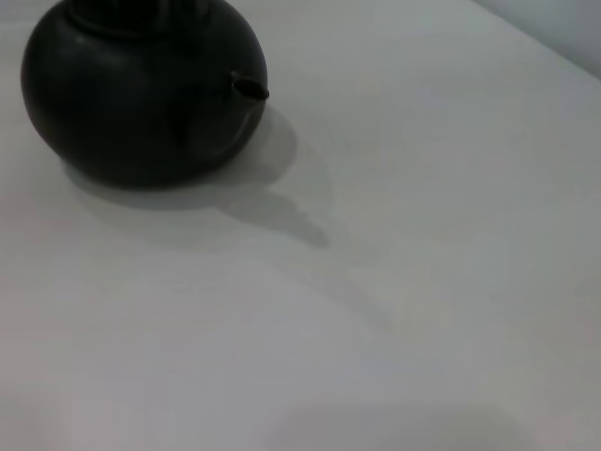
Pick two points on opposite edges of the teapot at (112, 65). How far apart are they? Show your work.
Actual span ≈ 12.5 cm
Opposite edges: (21, 65), (266, 65)
Span in pixels = 266 - 21 = 245 px
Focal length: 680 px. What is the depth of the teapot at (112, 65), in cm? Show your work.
Distance from the camera = focal length · actual span / span in pixels = 680 · 12.5 / 245 = 34.7 cm
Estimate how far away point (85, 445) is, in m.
0.26
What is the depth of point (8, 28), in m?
0.52
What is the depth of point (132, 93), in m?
0.32
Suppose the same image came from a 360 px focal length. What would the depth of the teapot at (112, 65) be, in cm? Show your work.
Distance from the camera = focal length · actual span / span in pixels = 360 · 12.5 / 245 = 18.4 cm
